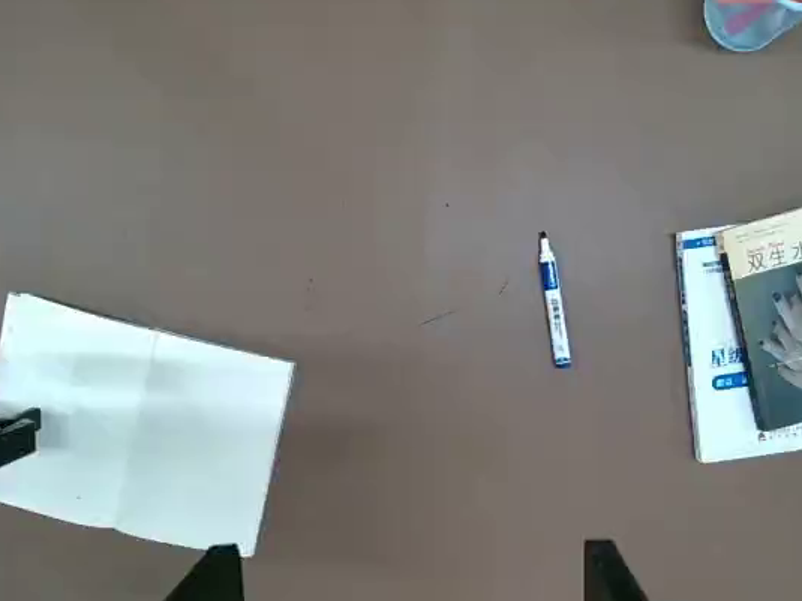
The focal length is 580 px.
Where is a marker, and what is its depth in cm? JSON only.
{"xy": [546, 260], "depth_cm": 57.6}
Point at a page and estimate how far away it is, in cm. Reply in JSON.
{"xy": [213, 409], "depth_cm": 57.8}
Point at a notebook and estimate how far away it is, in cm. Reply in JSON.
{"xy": [159, 432], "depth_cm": 57.7}
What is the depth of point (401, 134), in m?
0.571
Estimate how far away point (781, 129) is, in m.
0.579
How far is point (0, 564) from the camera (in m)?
0.598
